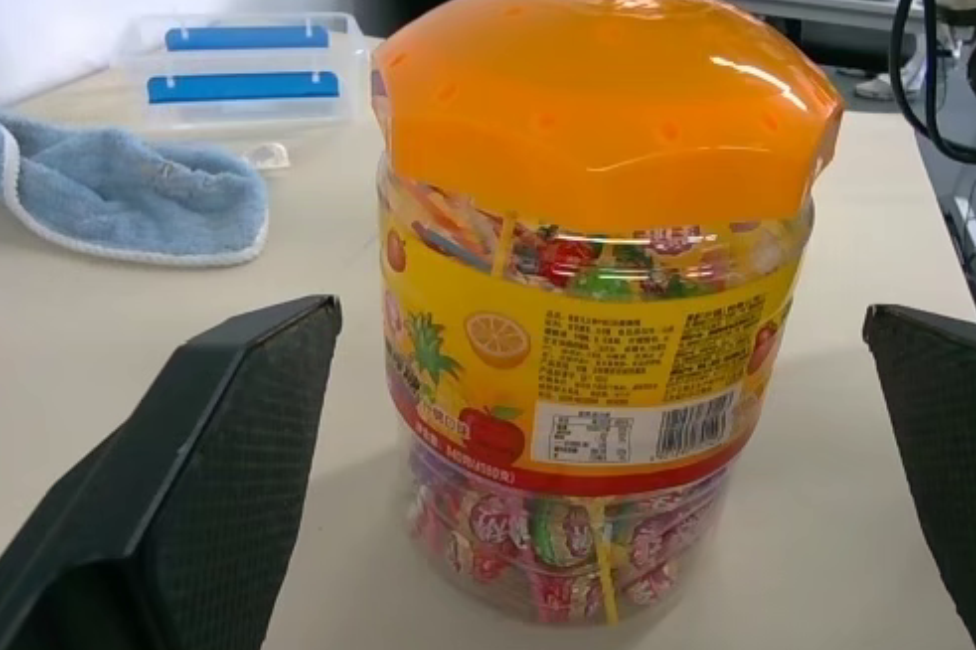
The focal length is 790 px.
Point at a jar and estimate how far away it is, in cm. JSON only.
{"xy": [595, 390], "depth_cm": 19.0}
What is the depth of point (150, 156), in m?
0.481
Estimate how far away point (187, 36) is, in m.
0.669
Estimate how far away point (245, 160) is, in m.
0.514
